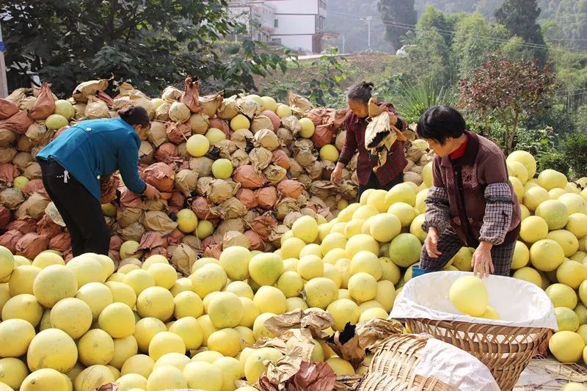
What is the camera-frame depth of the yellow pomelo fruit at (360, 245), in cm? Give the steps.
Edge pixels: (345, 246), (379, 246)
True span parallel to the image plane ~ 22.1 cm
Span in pixels = 379 - 345 = 34 px
Focal length ~ 520 px
Distance = focal length * true span / span in pixels = 520 * 22.1 / 34 = 338.0 cm
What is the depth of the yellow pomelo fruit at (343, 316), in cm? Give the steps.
Edge pixels: (331, 317), (358, 306)
True span parallel to the image plane ~ 15.6 cm
Span in pixels = sqrt((358 - 331)**2 + (317 - 306)**2) = 29 px
Distance = focal length * true span / span in pixels = 520 * 15.6 / 29 = 279.7 cm
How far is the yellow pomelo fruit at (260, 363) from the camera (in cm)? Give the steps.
Edge pixels: (278, 350), (247, 381)
True span parallel to the image plane ~ 17.6 cm
Span in pixels = sqrt((278 - 247)**2 + (381 - 350)**2) = 44 px
Distance = focal length * true span / span in pixels = 520 * 17.6 / 44 = 208.0 cm
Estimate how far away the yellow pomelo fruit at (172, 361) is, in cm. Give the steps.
Edge pixels: (156, 360), (188, 362)
True span parallel to the image plane ~ 13.2 cm
Span in pixels = sqrt((188 - 156)**2 + (362 - 360)**2) = 32 px
Distance = focal length * true span / span in pixels = 520 * 13.2 / 32 = 214.5 cm
